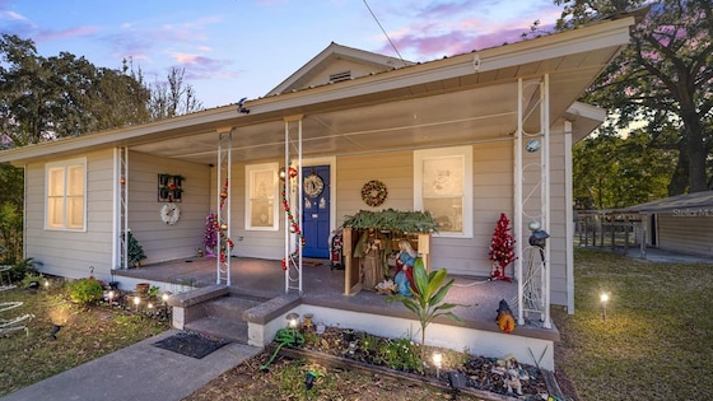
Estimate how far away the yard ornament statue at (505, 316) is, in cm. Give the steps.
Edge pixels: (499, 301), (513, 331)
Physical span ≈ 29.5 cm
Span in the image = √((513 - 499)² + (331 - 301)²) = 33 px
Focal length ≈ 330 px
Depth = focal length · physical span / span in the image = 330 · 29.5 / 33 = 295.0 cm
